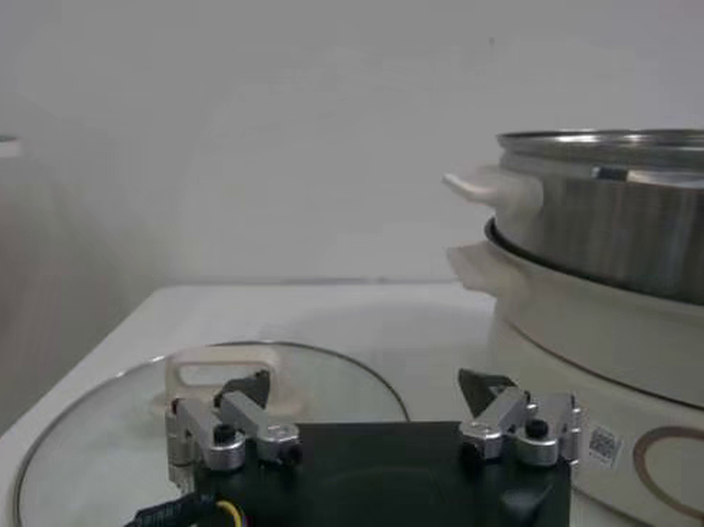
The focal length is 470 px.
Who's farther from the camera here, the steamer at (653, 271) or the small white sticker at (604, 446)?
small white sticker
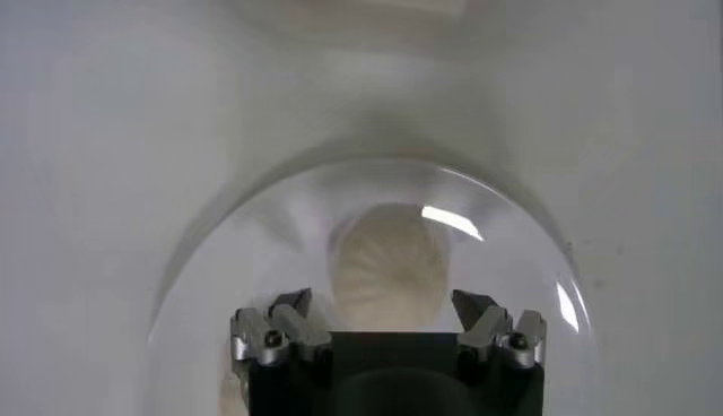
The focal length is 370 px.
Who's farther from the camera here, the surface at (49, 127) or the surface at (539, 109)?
surface at (539, 109)
